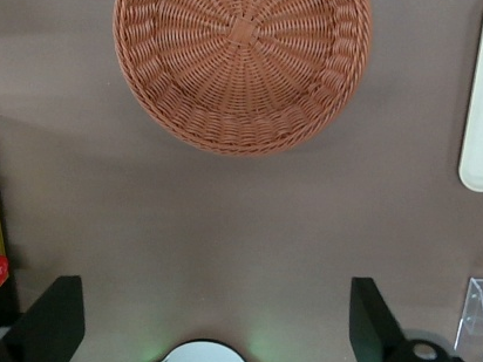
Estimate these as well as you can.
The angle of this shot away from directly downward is 25 degrees.
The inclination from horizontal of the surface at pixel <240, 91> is 1 degree.
